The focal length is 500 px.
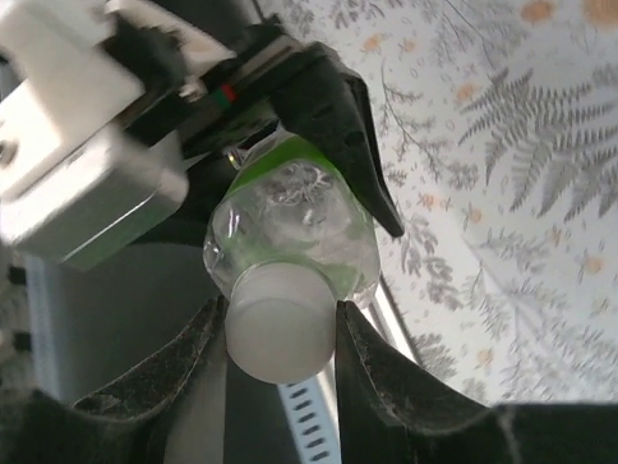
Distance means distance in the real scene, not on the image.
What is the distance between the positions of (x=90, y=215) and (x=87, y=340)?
58.3 cm

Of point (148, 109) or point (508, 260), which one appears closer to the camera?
point (148, 109)

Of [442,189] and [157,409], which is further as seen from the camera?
[442,189]

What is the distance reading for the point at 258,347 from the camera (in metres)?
0.141

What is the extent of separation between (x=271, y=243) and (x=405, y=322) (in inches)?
10.63

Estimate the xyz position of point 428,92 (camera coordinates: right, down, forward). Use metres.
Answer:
(0.104, -0.122, 0.447)

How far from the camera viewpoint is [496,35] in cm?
42.5

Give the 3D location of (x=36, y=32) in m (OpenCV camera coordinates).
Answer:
(-0.047, -0.034, 0.085)

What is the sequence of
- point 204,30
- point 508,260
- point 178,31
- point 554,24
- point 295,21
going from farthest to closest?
point 295,21 → point 554,24 → point 508,260 → point 204,30 → point 178,31

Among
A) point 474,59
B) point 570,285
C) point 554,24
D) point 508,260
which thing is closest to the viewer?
point 570,285

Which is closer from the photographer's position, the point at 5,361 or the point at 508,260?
the point at 508,260

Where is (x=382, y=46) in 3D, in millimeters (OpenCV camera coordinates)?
(70, -177, 487)

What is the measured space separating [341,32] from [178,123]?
17.76 inches

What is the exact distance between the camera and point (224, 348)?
0.125 metres

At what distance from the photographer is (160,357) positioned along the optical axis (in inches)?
3.81

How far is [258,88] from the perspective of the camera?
15.3 centimetres

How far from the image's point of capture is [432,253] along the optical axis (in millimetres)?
409

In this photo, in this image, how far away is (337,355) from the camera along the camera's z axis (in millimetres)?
144

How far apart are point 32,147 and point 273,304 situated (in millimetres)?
71

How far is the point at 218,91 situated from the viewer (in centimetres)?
15.5

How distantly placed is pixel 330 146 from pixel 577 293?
0.811 ft

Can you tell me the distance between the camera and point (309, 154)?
7.57 inches

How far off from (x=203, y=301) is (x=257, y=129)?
37.8cm
